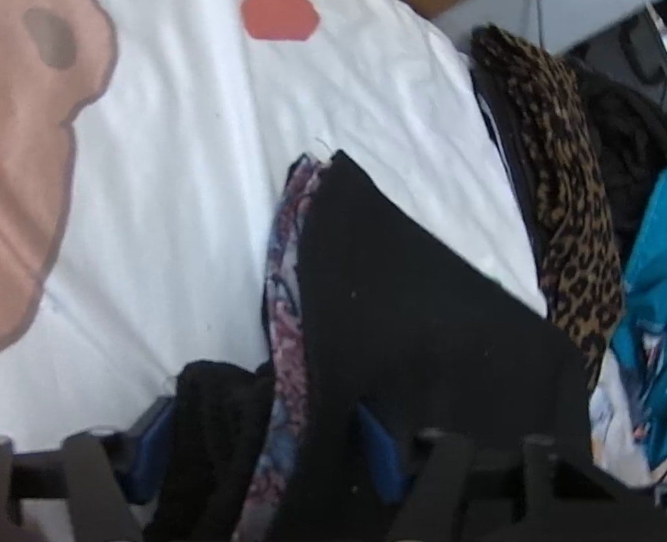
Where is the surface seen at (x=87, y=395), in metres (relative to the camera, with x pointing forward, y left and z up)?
(0.132, 0.073, -0.037)

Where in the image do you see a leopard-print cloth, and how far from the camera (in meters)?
(565,183), 0.364 meters

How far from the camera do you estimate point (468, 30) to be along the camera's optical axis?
0.476 meters

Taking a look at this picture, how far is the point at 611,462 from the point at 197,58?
1.696ft

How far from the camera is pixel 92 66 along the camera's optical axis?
0.172m

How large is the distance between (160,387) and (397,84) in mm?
266

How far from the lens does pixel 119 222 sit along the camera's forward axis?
6.26 inches

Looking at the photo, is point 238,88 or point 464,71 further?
point 464,71

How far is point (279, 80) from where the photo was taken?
242mm

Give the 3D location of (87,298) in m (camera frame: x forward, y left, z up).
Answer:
(0.142, 0.076, -0.008)

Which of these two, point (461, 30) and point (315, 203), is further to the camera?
point (461, 30)

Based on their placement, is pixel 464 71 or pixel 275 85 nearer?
pixel 275 85

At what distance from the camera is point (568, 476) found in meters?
0.083

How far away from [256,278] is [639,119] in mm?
609

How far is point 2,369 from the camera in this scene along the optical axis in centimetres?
11.7

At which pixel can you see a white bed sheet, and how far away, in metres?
(163, 103), 0.188 metres

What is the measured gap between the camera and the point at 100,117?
166mm

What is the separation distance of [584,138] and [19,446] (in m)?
0.451

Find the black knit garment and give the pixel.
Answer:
(411, 304)

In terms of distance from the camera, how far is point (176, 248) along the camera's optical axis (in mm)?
171
